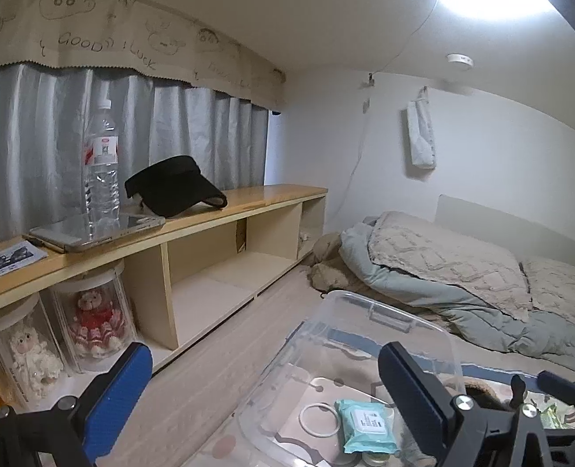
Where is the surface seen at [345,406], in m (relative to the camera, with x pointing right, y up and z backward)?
(0.120, -0.328, -0.438)

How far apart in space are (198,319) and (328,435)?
0.432m

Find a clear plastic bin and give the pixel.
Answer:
(353,405)

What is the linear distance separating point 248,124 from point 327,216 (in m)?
0.606

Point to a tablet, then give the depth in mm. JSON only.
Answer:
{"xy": [93, 232], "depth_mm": 338}

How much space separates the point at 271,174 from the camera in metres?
1.444

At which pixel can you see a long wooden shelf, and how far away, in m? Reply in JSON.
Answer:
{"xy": [186, 226], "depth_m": 0.503}

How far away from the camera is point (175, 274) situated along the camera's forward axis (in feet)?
2.714

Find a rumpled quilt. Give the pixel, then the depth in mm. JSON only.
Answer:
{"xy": [464, 274], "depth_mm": 793}

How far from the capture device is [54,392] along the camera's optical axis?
291 millimetres

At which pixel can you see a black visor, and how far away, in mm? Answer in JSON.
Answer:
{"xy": [173, 185], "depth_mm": 512}

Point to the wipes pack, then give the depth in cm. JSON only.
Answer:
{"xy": [366, 424], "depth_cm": 37.5}

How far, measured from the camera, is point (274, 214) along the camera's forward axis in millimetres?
1124

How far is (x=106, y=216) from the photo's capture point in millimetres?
393

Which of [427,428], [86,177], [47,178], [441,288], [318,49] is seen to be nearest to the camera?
[427,428]

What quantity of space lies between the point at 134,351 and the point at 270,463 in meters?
0.185

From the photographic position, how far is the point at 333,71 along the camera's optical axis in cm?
121.3

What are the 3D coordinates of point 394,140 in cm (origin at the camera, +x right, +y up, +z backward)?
(51.8, 45.4, -118.1)

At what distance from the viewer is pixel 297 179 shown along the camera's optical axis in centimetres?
142.0

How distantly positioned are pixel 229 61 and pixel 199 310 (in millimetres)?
937

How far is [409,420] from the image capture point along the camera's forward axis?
0.071 meters

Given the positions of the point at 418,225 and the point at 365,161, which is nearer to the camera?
the point at 418,225
